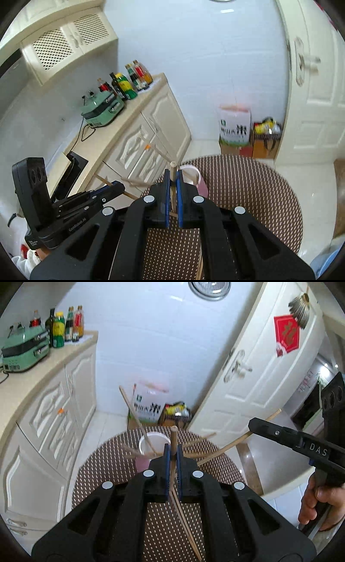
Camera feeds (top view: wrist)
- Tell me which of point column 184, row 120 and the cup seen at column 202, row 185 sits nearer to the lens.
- The cup seen at column 202, row 185
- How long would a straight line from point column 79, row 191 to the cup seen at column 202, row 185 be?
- 58.4 cm
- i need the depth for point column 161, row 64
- 94.5 cm
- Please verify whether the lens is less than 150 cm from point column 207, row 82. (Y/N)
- Y
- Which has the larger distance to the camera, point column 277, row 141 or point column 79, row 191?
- Point column 277, row 141
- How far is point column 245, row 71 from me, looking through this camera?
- 70.7 cm
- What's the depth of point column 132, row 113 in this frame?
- 79.2 cm
